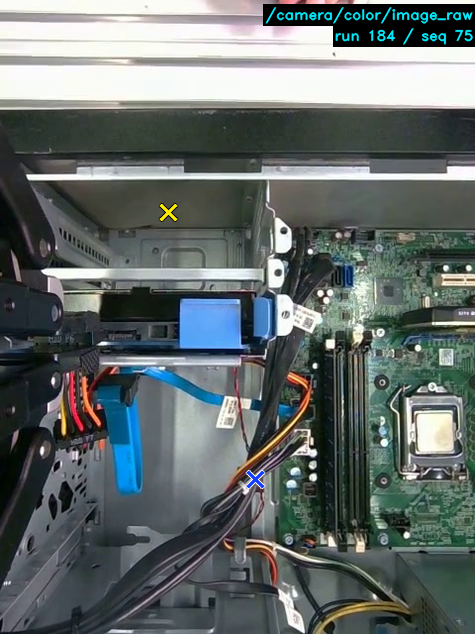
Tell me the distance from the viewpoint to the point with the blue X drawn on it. I'd estimate 24.8 cm.
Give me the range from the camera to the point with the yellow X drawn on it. About 27.9 cm.
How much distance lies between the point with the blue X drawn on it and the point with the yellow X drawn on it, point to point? 18.9 cm
